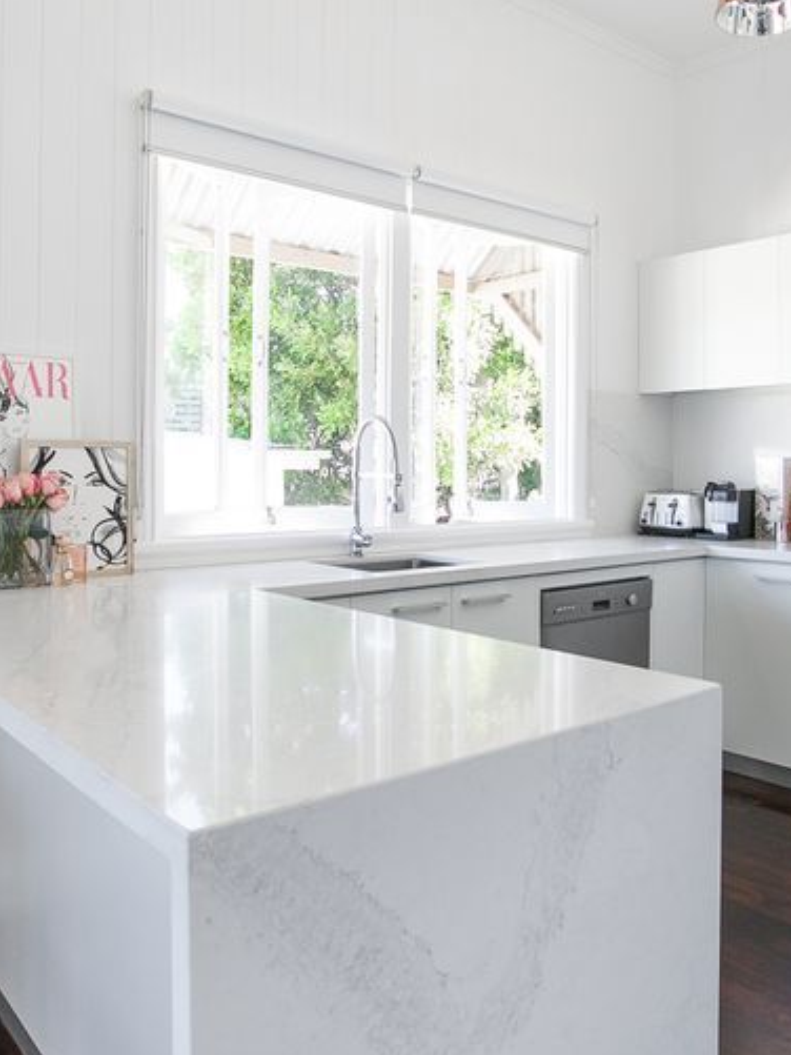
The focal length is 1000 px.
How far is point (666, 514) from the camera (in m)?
4.21
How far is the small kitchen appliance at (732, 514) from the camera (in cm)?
410.9
